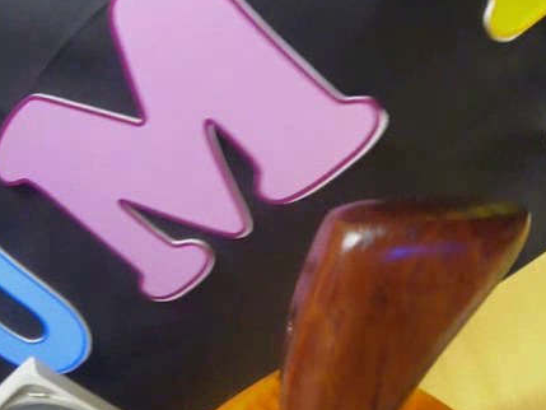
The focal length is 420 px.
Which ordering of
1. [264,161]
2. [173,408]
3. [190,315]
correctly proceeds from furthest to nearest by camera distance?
[173,408], [190,315], [264,161]

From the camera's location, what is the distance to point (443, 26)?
339mm

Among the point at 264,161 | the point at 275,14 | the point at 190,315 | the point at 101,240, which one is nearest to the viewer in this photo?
the point at 275,14

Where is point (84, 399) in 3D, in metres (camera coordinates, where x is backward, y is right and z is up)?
(-0.409, -0.235, -0.266)

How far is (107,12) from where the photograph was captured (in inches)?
12.94

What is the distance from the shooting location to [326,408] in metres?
0.069

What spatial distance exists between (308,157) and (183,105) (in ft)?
0.437

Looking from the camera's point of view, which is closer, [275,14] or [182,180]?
[275,14]

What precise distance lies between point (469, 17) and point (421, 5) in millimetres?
53

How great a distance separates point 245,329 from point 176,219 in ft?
0.706

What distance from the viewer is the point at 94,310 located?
50.4cm

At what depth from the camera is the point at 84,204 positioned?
422 millimetres

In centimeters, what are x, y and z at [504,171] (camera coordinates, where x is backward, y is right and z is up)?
(-42.3, 27.0, 4.4)

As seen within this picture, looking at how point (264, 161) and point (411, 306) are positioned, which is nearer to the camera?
point (411, 306)

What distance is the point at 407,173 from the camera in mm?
420

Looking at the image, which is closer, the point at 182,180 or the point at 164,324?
the point at 182,180

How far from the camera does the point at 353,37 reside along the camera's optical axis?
34.5 centimetres

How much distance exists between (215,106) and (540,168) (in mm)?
388

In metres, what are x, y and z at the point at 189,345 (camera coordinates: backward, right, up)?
(-0.553, -0.125, -0.230)

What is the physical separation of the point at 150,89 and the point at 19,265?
1.059ft

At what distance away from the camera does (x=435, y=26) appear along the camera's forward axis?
0.339 m

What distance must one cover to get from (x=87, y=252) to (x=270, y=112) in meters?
0.289

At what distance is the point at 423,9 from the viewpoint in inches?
13.04
